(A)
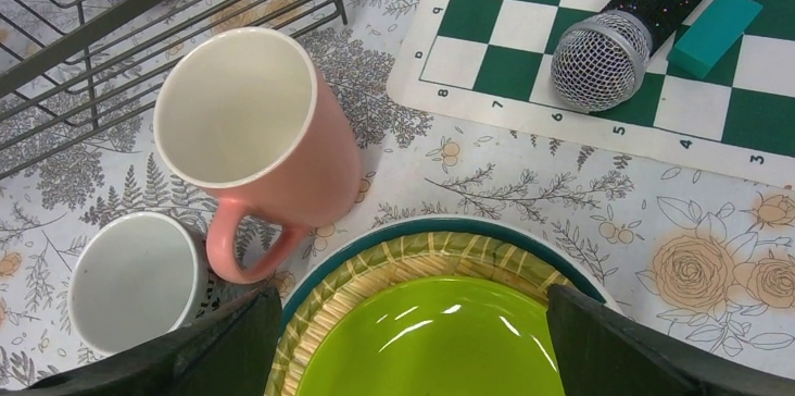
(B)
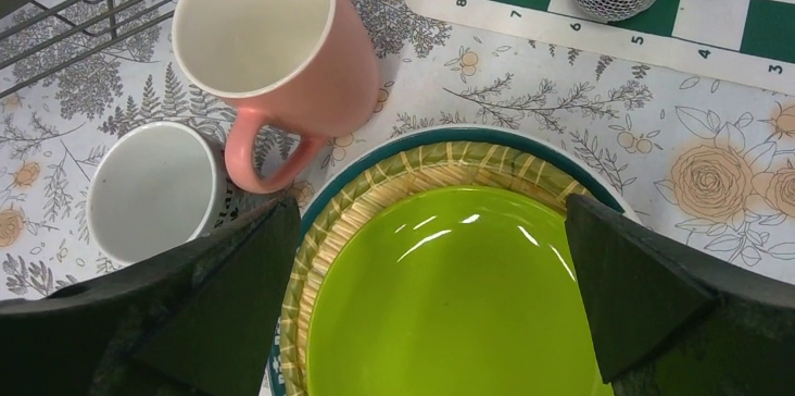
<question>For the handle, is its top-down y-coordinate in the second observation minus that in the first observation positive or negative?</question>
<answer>Negative.</answer>
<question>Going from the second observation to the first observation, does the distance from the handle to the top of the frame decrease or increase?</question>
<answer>Increase.</answer>
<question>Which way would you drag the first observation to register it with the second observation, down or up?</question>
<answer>Up.</answer>
